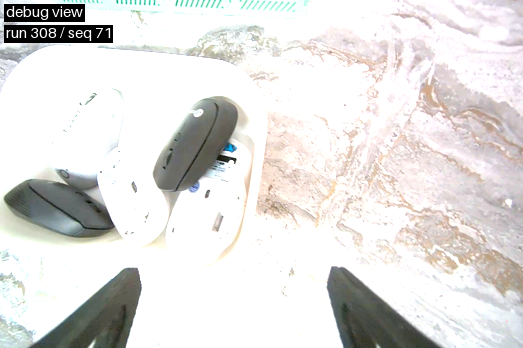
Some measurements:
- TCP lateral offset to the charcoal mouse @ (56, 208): 0.153 m to the left
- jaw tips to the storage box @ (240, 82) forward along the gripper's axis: 0.110 m
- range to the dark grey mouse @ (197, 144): 0.173 m
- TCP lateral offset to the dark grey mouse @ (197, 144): 0.033 m to the left
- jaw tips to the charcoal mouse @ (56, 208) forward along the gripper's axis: 0.076 m
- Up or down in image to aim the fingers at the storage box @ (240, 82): Up
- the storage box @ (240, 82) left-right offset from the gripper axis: 0.002 m to the right
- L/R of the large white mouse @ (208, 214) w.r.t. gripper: Left
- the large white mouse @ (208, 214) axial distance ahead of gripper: 0.074 m
